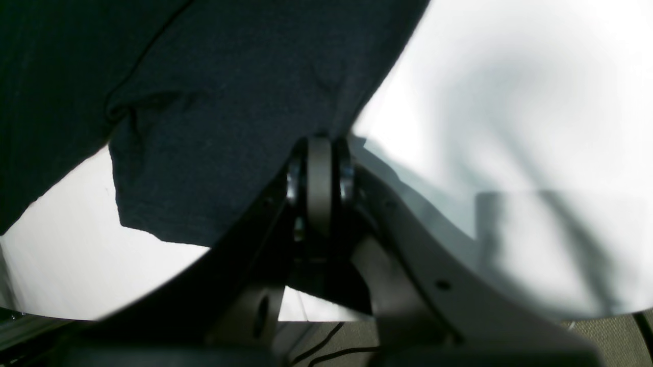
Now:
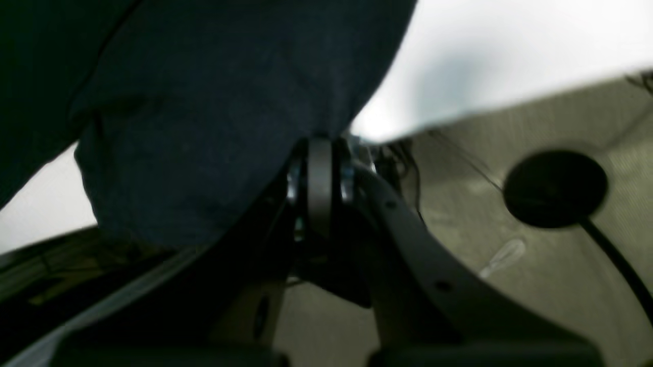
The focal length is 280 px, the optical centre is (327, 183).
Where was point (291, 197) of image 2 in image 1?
on the gripper
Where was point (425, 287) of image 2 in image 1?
on the gripper
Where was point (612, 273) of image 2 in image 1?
out of view
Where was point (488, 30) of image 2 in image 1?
[540, 235]
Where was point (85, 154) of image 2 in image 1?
moved
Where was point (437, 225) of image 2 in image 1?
hidden
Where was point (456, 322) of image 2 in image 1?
on the gripper
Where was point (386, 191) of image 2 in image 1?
on the gripper
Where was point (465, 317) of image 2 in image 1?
on the gripper
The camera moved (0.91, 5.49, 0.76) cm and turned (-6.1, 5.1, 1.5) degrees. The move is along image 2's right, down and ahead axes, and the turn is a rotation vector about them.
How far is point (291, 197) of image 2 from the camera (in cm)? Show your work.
Match in image 1: it moves with the camera, so can't triangulate
Estimated depth ~ 8.9 cm
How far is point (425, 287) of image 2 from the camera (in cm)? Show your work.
Match in image 1: it moves with the camera, so can't triangulate
Estimated depth ~ 5.5 cm
